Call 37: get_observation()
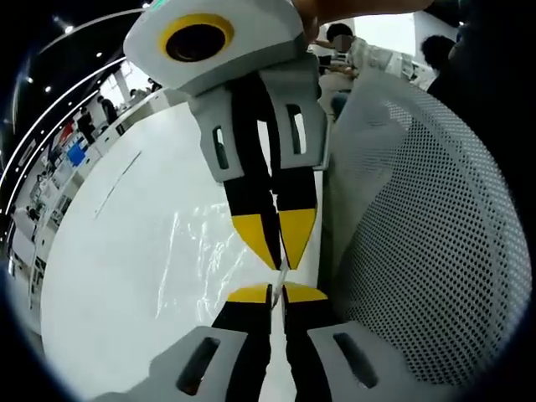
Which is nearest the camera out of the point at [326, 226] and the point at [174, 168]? The point at [326, 226] is nearer.
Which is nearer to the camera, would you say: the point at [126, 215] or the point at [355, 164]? The point at [355, 164].
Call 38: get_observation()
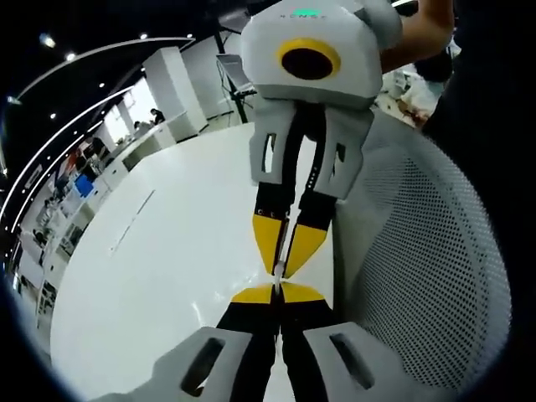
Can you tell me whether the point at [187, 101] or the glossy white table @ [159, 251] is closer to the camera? The glossy white table @ [159, 251] is in front.
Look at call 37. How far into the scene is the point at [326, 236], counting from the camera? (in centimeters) Approximately 20.8 centimeters.
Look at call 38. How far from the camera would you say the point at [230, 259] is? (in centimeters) It's roughly 27.4 centimeters from the lens.
